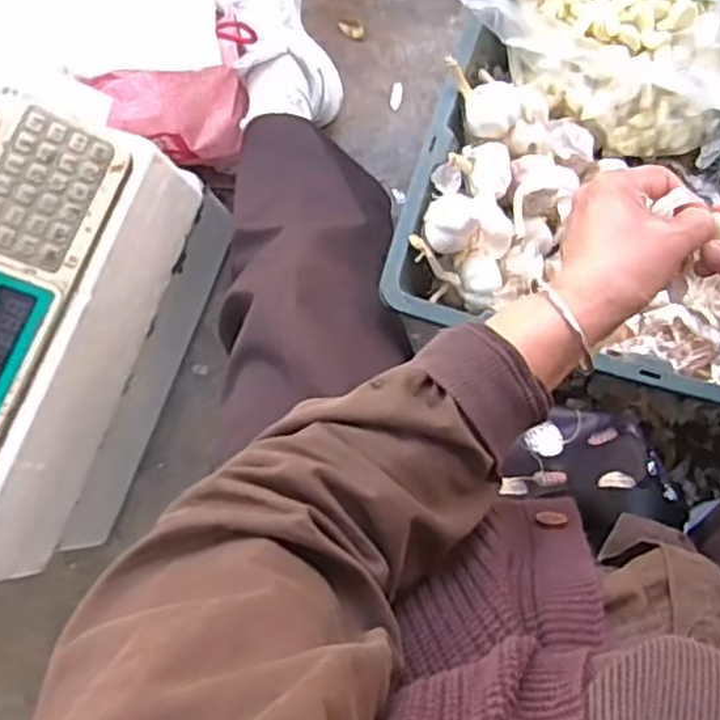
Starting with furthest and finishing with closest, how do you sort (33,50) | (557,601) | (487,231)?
(33,50) > (487,231) > (557,601)

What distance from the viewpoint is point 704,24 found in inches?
26.30

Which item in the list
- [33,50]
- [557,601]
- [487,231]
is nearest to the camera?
[557,601]

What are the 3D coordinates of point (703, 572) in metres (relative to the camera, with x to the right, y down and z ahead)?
(0.168, 0.102, 0.363)

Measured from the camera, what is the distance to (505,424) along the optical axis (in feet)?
1.278

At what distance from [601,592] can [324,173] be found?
56.4 centimetres

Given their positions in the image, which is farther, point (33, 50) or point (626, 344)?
point (33, 50)

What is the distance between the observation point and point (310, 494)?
1.137ft

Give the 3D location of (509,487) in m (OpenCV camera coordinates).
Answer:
(0.110, 0.087, 0.551)

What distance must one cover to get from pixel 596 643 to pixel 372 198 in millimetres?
625

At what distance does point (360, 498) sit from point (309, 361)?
26.9cm

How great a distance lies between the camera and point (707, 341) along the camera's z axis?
67.8 centimetres

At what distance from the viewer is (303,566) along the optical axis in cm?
33.3

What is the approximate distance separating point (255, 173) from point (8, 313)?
25.2cm

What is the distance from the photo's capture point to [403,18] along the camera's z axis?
3.323 feet

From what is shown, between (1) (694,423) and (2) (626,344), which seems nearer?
(2) (626,344)

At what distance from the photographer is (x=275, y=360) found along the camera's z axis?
2.097 ft

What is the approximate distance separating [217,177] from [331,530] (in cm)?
67.6

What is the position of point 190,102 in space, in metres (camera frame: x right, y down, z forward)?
(-0.173, -0.280, 0.853)

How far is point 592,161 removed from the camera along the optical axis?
722 mm

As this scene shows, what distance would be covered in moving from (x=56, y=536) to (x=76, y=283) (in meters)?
0.256

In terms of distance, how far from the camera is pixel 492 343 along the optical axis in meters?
0.385

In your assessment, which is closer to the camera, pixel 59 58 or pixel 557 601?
pixel 557 601
